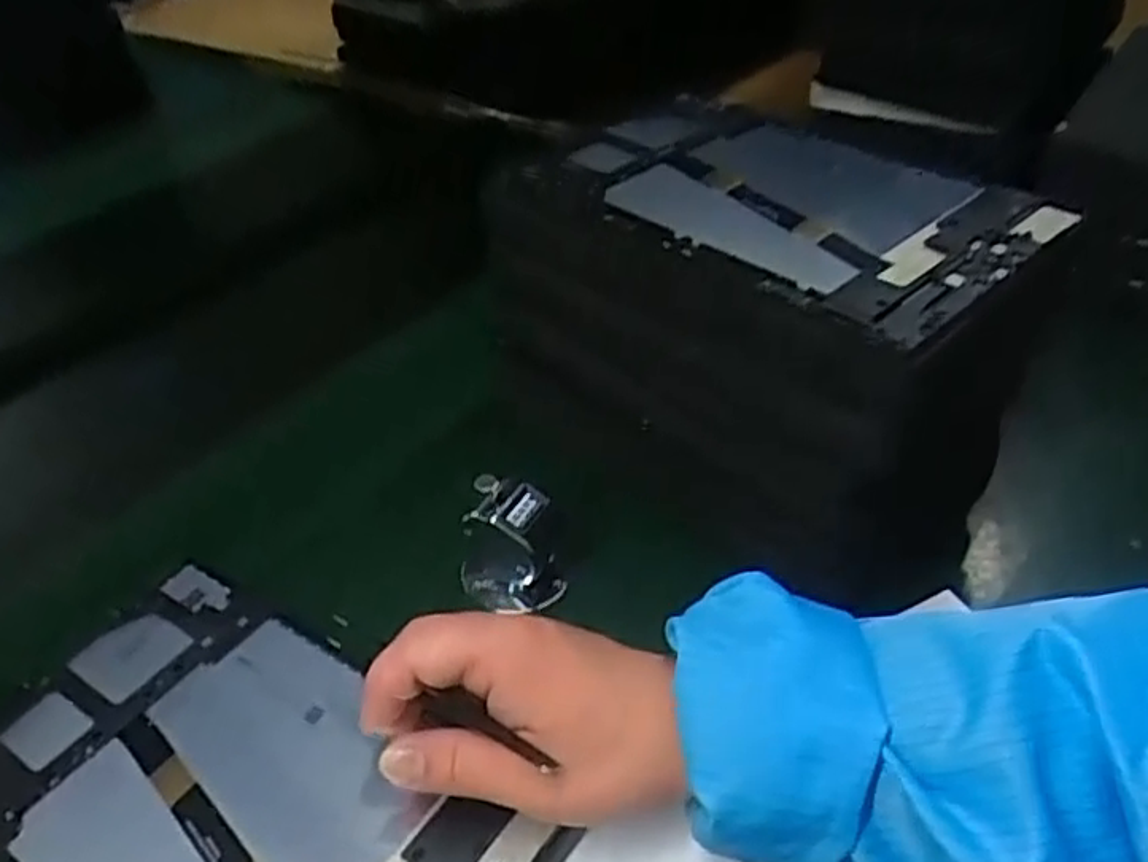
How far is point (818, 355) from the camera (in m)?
0.423
